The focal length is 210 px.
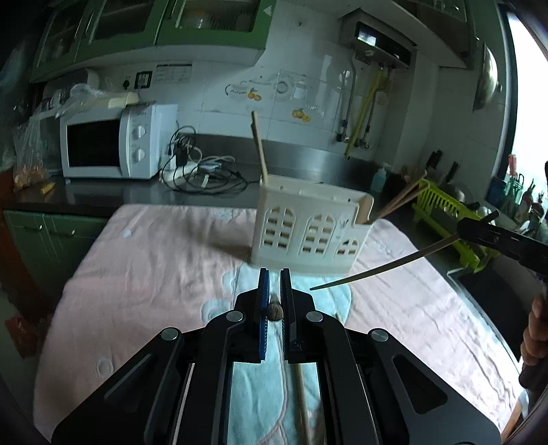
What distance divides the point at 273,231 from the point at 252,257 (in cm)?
6.5

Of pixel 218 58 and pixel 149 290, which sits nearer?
pixel 149 290

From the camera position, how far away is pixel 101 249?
0.28 meters

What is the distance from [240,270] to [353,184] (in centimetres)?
87.4

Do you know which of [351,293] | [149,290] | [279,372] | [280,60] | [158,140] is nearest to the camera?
[279,372]

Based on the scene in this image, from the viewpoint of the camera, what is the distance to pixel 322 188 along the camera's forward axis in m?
0.35

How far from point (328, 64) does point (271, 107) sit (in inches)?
15.04

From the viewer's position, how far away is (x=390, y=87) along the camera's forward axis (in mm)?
887

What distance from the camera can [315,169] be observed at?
3.537 feet

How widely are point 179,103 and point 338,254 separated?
0.92 metres

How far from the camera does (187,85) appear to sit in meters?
0.74

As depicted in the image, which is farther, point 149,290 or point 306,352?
point 149,290

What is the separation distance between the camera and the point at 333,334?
0.07 m

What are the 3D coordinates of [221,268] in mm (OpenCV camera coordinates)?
(-89, 77, 329)

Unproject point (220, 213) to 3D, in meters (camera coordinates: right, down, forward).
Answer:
(-0.129, -0.017, 0.480)

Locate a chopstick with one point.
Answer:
(381, 268)

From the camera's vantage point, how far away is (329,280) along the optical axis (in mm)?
351

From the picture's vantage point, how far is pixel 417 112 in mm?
848
